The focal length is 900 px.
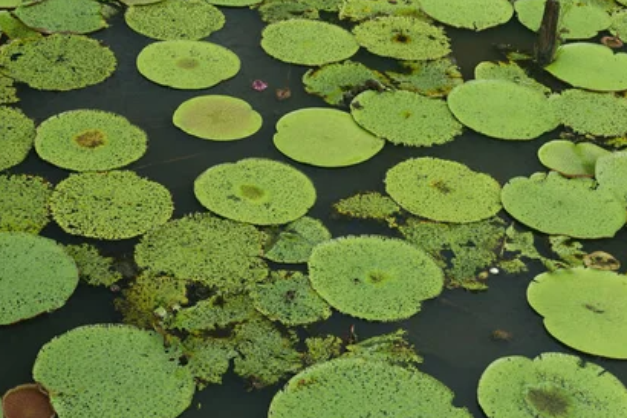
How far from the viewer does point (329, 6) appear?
5.28 m

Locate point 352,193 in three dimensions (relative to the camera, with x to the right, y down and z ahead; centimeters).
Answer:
(17, -7, 395)

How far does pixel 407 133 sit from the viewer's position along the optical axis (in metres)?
4.32

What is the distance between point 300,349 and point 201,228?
28.3 inches

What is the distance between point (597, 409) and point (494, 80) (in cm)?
208

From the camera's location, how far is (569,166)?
13.8ft

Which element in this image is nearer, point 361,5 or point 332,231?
point 332,231

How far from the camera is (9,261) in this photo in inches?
132

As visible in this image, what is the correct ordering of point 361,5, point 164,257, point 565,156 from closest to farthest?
point 164,257
point 565,156
point 361,5

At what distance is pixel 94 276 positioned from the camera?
3.38m

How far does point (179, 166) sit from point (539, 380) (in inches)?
69.5

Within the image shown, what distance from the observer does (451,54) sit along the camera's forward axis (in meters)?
4.98

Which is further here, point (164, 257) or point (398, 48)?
point (398, 48)

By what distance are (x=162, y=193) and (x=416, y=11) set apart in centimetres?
225

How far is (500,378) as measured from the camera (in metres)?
3.16

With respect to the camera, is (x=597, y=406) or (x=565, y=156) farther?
(x=565, y=156)

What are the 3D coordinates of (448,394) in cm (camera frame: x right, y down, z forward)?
(46, 63, 311)

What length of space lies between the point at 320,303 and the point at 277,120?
4.11 feet

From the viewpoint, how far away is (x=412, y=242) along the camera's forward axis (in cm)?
371

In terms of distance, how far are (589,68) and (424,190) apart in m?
1.52

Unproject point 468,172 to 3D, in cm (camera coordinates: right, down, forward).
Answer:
(70, -17, 412)

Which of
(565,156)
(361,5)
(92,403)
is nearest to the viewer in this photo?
(92,403)

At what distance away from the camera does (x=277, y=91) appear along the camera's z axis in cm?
454
